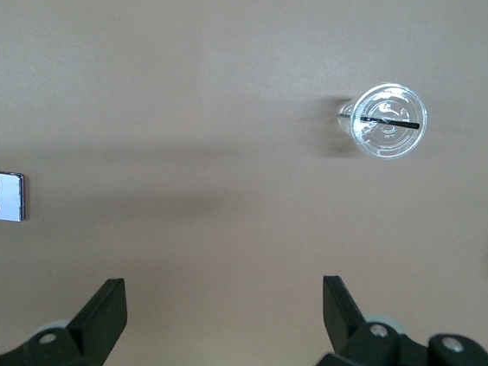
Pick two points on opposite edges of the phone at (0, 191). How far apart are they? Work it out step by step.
Physical size ≈ 8.7 cm
Edges: (0, 172), (0, 220)
Size in the image = 220 - 172 = 48 px
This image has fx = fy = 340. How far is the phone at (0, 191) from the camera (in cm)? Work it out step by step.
Distance = focal length · physical size / size in the image = 340 · 8.7 / 48 = 61.6 cm
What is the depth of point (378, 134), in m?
0.43
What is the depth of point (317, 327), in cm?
63.2
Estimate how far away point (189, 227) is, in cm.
60.5
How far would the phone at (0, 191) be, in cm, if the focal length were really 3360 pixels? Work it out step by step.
Distance = focal length · physical size / size in the image = 3360 · 8.7 / 48 = 609.0 cm
